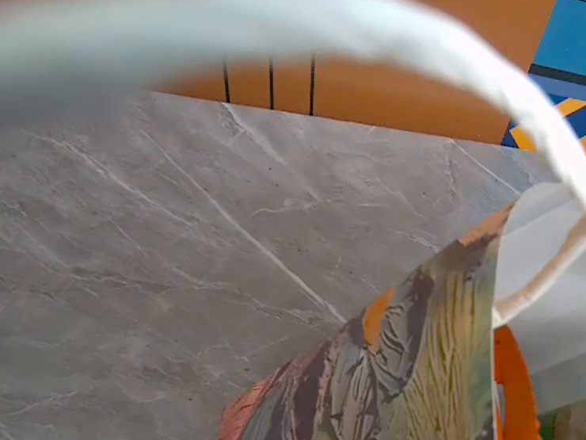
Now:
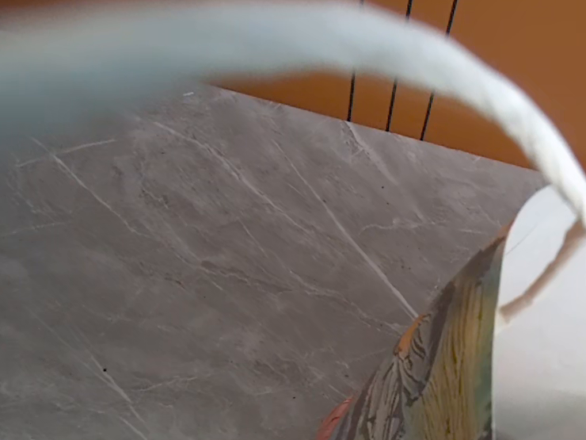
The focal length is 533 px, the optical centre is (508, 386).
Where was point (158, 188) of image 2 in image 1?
[13, 194]
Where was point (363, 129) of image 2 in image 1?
[243, 110]
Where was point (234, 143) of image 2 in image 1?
[96, 137]
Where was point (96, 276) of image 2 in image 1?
out of view
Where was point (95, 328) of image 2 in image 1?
out of view
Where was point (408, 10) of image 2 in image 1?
out of view
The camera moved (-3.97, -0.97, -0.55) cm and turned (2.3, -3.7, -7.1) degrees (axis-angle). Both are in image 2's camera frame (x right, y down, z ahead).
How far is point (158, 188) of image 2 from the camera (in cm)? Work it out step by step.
Match in image 1: (13, 194)
Lens distortion: small, but non-square pixels can throw off triangulation
Depth by eye: about 41.1 cm
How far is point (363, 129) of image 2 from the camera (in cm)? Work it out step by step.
Match in image 1: (243, 110)
Lens distortion: small, but non-square pixels can throw off triangulation
Depth by eye: about 50.8 cm
